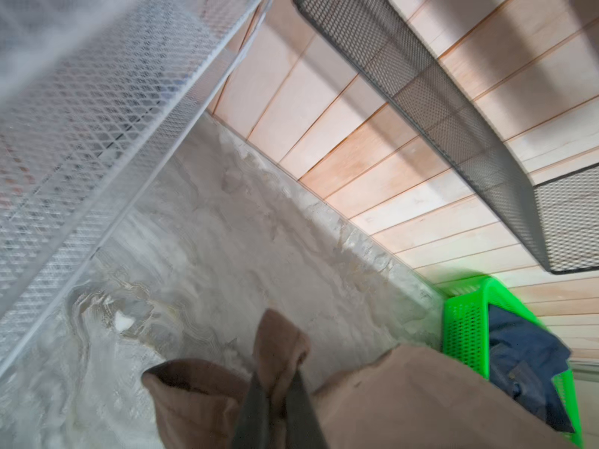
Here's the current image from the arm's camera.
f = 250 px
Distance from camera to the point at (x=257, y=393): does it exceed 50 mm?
yes
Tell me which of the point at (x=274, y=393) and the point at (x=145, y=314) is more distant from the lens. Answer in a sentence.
Checking the point at (x=274, y=393) against the point at (x=145, y=314), the farther from the camera turns out to be the point at (x=145, y=314).
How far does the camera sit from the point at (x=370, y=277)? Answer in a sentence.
Looking through the camera, the point at (x=370, y=277) is about 500 mm away.
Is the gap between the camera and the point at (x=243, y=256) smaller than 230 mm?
no
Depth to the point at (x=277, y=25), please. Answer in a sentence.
The range from the camera to the point at (x=277, y=25) is 299 mm.
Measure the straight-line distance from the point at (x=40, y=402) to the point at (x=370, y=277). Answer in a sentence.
As the crow flies, the point at (x=40, y=402) to the point at (x=370, y=277) is 480 mm.
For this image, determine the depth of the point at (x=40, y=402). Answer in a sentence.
Relative to the camera, the point at (x=40, y=402) sits at a depth of 205 mm.
